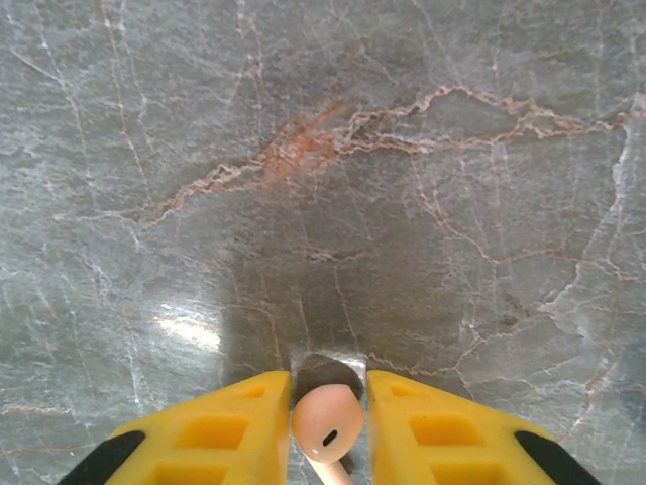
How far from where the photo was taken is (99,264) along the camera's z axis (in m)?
0.085

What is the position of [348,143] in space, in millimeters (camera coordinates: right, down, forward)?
(4, -18, 75)

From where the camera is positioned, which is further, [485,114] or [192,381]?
[192,381]

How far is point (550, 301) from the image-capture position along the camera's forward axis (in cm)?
8.4

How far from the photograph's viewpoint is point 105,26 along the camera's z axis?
7.0cm

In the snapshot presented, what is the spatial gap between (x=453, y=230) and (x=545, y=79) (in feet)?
0.105

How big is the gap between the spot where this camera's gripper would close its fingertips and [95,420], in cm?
6.0

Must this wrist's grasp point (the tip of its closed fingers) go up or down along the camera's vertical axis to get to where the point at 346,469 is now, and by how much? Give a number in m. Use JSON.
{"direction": "down", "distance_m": 0.024}

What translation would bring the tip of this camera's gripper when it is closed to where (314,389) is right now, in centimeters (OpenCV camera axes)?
(-0.3, 0.0, -0.1)

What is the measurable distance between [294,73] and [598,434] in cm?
10.8

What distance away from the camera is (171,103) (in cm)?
7.4

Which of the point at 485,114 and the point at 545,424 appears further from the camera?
the point at 545,424

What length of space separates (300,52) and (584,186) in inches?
2.37

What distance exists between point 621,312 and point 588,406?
25 mm

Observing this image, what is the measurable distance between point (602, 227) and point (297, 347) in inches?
2.70

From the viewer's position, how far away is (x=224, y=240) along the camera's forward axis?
82 mm

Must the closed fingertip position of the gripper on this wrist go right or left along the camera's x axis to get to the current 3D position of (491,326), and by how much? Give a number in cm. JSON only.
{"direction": "right", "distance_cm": 3.6}

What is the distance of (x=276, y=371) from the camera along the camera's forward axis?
0.087 meters

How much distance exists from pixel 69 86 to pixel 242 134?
34 mm

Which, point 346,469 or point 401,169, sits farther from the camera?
point 346,469

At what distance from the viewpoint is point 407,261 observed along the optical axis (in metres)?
0.082

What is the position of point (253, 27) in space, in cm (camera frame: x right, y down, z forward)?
(-1.3, -3.8, 7.0)

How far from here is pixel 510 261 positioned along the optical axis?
8.2 centimetres

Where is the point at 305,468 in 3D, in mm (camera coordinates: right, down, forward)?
(-6, 59, 101)

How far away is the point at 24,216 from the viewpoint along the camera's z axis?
82 millimetres
